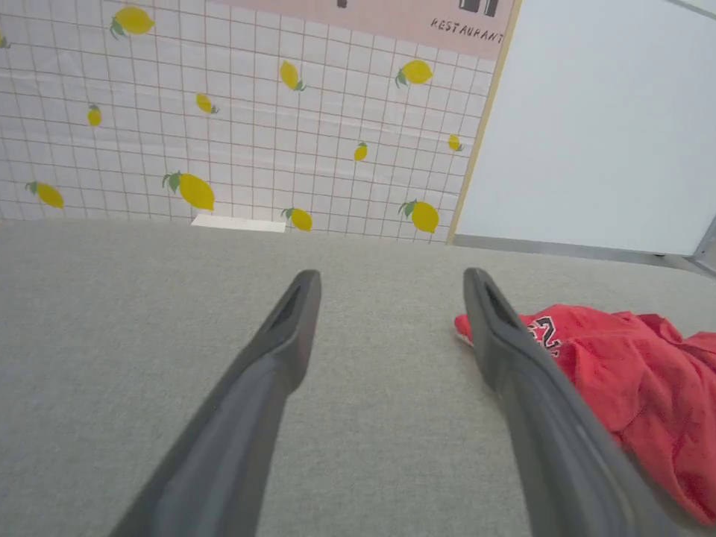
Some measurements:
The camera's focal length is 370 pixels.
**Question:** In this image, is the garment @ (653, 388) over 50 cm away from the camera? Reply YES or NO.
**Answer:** NO

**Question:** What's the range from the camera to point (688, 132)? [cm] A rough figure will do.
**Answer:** 107 cm

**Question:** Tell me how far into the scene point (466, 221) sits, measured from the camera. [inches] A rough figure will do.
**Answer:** 45 in

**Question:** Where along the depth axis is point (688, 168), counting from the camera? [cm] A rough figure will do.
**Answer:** 114 cm

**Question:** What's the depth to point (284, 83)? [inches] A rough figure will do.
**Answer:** 31 in

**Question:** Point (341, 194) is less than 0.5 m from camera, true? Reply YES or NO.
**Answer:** NO

